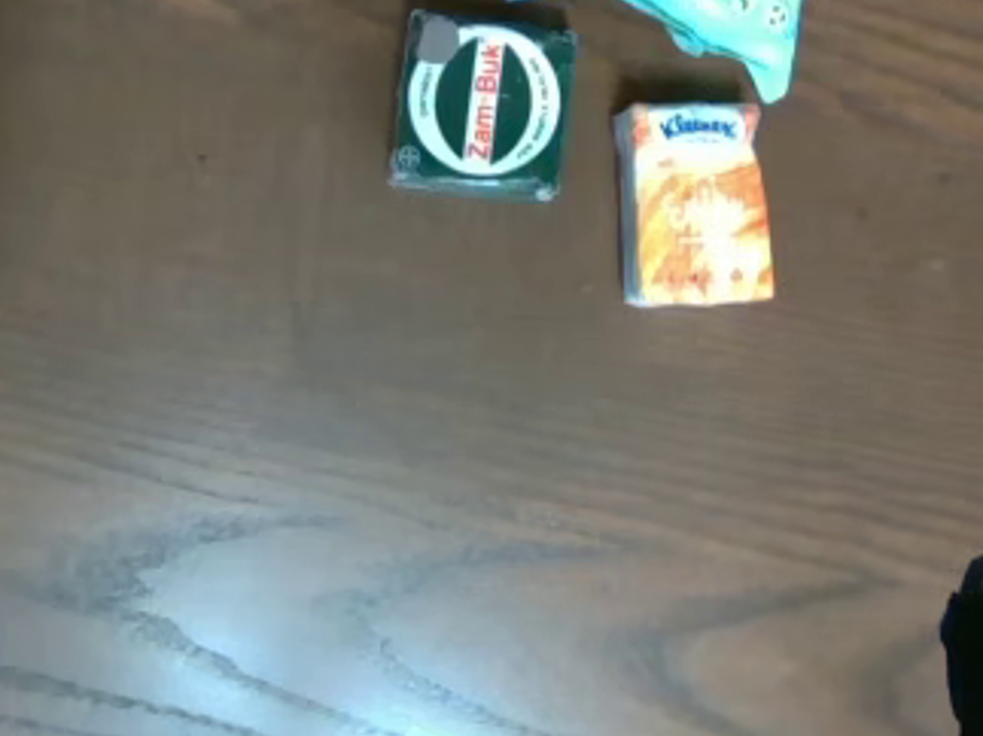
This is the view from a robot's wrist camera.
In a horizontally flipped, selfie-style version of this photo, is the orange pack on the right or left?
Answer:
Left.
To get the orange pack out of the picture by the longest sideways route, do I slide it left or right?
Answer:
Left.
